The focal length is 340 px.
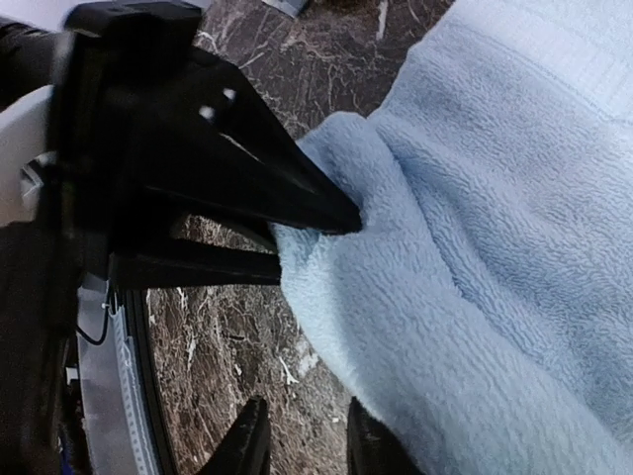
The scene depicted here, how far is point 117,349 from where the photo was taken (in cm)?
38.1

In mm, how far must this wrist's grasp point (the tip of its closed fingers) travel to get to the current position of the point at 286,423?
81

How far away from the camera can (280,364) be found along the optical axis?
0.170 meters

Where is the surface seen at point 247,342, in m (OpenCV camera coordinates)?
(-0.035, 0.062, 0.193)

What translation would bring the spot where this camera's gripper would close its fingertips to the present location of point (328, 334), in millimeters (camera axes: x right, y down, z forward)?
(6, -22, 8)

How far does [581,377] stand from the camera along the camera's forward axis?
0.070 m

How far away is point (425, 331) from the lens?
84mm

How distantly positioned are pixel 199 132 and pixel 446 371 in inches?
3.54

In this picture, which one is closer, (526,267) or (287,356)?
(526,267)

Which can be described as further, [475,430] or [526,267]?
[526,267]

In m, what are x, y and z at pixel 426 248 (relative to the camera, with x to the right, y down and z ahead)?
(0.037, 0.003, 0.101)

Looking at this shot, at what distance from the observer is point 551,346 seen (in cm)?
7.8

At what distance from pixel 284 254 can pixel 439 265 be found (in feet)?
0.168

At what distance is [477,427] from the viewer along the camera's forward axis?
0.212 ft

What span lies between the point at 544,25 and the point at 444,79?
50 mm

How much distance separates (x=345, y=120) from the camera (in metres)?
0.132

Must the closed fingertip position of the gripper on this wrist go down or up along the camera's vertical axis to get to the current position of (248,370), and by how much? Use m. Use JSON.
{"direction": "down", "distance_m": 0.026}

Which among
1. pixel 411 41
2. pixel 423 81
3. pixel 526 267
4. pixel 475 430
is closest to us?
pixel 475 430

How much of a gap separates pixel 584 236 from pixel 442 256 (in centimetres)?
4.6

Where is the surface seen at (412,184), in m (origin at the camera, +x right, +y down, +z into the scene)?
(0.038, -0.019, 0.117)

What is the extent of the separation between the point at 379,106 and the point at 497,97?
2.51 inches

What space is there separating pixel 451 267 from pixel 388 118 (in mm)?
66

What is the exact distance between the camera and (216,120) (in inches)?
4.47

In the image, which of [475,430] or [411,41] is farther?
[411,41]

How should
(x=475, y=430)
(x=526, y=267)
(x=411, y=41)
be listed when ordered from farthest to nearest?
1. (x=411, y=41)
2. (x=526, y=267)
3. (x=475, y=430)

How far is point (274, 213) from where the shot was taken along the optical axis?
10.0 cm

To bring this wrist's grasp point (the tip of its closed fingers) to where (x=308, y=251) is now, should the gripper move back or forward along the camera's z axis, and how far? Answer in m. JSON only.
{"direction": "forward", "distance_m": 0.020}
